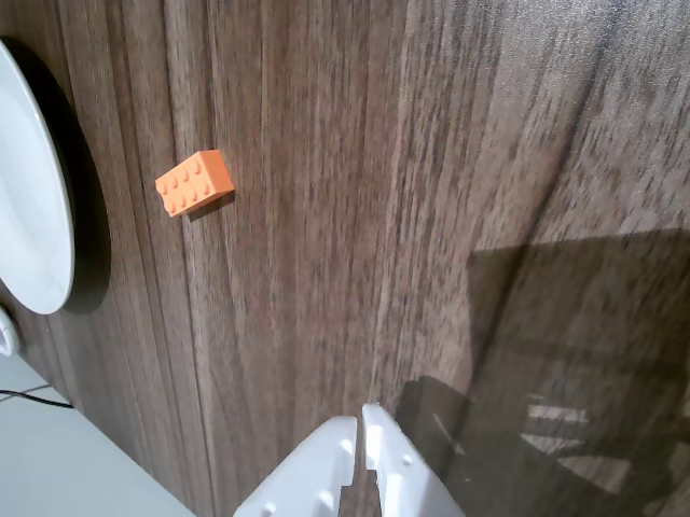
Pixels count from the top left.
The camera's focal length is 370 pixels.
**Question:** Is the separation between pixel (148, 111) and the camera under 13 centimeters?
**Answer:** No.

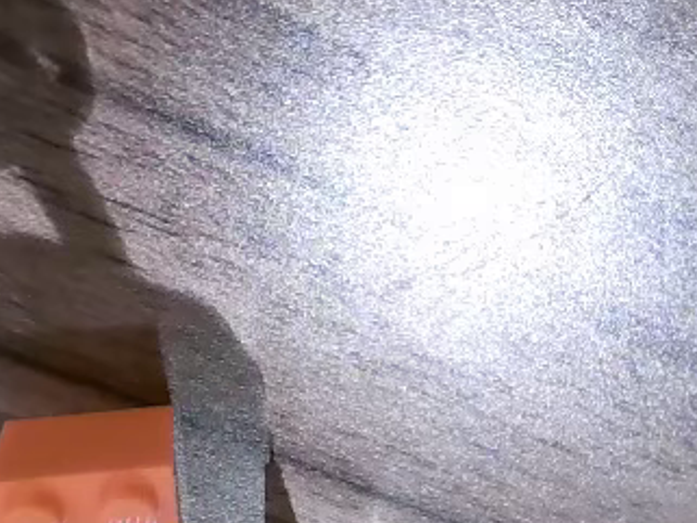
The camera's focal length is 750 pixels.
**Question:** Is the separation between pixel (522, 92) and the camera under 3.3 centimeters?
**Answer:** No.

